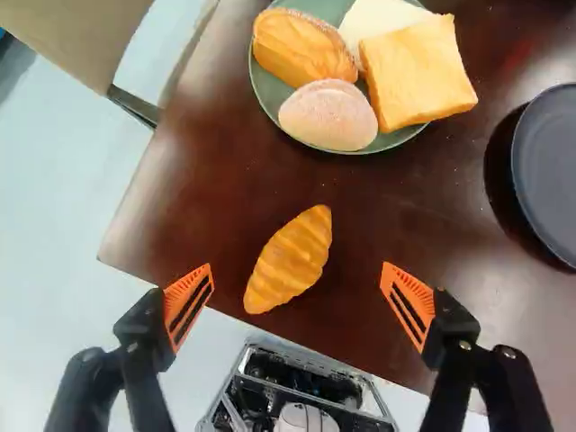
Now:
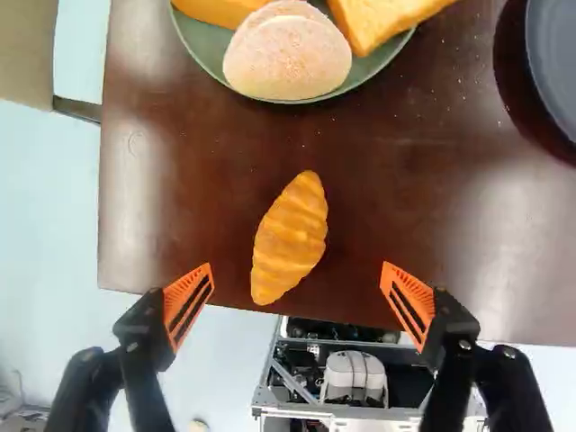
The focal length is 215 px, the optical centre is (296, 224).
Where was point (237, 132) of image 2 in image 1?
[271, 160]
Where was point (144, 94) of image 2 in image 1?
[205, 111]
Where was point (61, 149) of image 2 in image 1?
[88, 131]
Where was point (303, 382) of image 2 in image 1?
[250, 429]
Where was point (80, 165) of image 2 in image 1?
[100, 149]
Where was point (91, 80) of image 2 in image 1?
[141, 83]
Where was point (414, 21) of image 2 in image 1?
[429, 118]
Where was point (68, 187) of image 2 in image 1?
[80, 165]
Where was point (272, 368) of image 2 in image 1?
[221, 403]
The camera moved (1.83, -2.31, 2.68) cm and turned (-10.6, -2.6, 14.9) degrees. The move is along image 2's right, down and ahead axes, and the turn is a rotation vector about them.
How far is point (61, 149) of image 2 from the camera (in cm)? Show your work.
Match in image 1: (88, 131)
Lens distortion: too large to triangulate
Depth by eye ≈ 101.3 cm
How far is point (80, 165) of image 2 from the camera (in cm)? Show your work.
Match in image 1: (100, 149)
Lens distortion: small
With the camera's turn undone = (100, 149) rotated by (10.6, 2.6, -14.9) degrees = (88, 161)
Shift in x = 88 - 80 = 8 px, too small to triangulate
Depth by eye ≈ 101.4 cm
